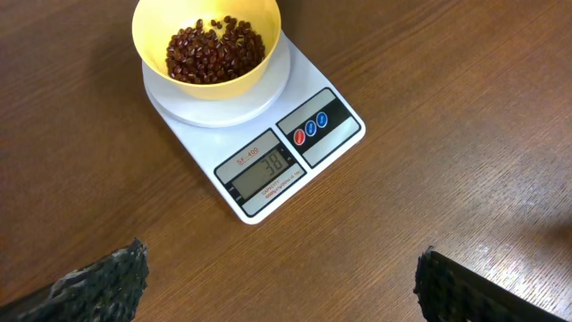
How would you describe where the pale-yellow bowl at [162, 16] is, relative to the fingers, on all three gripper axes, in centimeters? Roughly is fine. Count right and down and forward as positive.
(-11, -8, +21)
Give me the depth of the white scale at [261, 155]. (Unit: centimeters) Roughly is fine.
27
sideways offset the white scale at [261, 155] vs gripper
(Unit: centimeters) Roughly is fine. Count right as positive.
-2
